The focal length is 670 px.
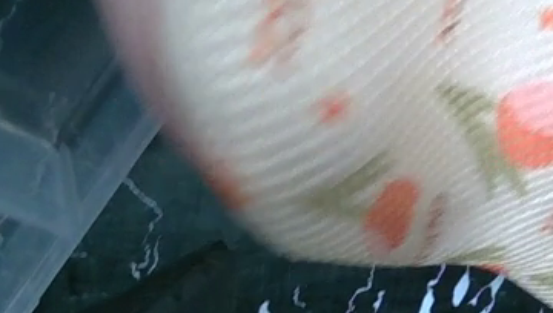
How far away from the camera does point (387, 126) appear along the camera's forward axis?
0.135 metres

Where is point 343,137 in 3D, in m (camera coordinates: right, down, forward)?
(0.014, -0.004, 0.132)

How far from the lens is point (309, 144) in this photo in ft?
0.431

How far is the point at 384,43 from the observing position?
128 millimetres

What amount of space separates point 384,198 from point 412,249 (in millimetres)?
19

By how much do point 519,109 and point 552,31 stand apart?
0.019 m

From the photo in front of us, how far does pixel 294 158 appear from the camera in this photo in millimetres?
132

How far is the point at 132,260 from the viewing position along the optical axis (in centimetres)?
20.4

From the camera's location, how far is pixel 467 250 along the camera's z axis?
0.166 metres

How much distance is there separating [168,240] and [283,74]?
0.315ft

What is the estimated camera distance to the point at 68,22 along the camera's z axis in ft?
0.558

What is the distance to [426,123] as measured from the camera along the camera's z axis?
13.9cm

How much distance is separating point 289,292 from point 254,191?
0.101 m

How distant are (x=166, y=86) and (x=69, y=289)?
101 mm

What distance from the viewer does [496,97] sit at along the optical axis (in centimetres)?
14.6

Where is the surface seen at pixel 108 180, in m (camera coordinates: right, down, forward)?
(-0.043, 0.006, 0.188)

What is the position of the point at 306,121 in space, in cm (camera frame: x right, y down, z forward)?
(0.6, -0.7, 12.9)
